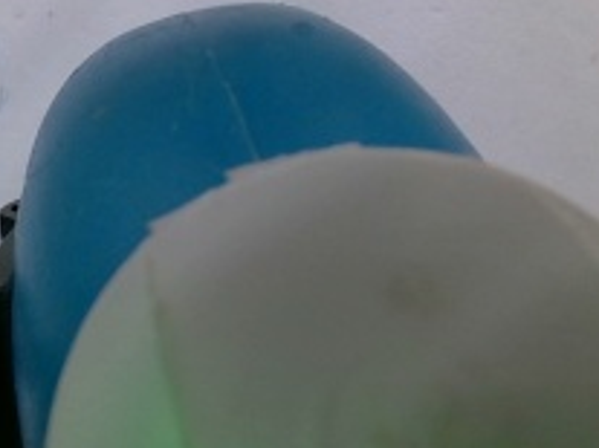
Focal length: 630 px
Operator: Depth to pixel <559, 108>, please. Use centimeters.
Robot: 24.8
Operator: how far is pixel <21, 56> from pixel <212, 336> in real life
Use centimeters.
Robot: 20.0
Operator: Is pixel <554, 446> less than 4 centimeters from the camera?
Robot: No.
Operator: I need to know: is pixel <215, 417> over 3 centimeters from the camera?
Robot: Yes.
Operator: In this picture, how far from the camera is pixel <1, 56>, in centimeters?
Robot: 22.2
